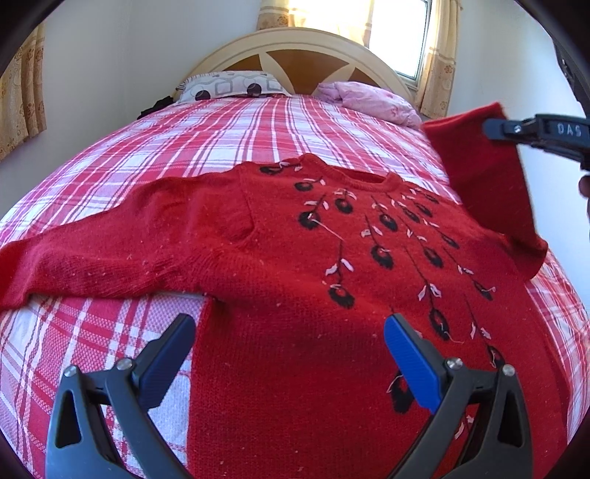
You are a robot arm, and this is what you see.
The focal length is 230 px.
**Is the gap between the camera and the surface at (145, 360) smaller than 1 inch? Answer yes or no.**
no

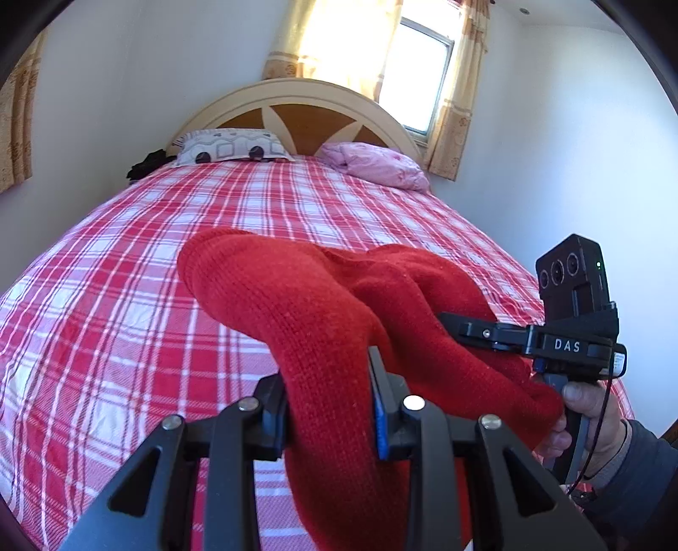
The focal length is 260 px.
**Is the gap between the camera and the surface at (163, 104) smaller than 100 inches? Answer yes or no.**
yes

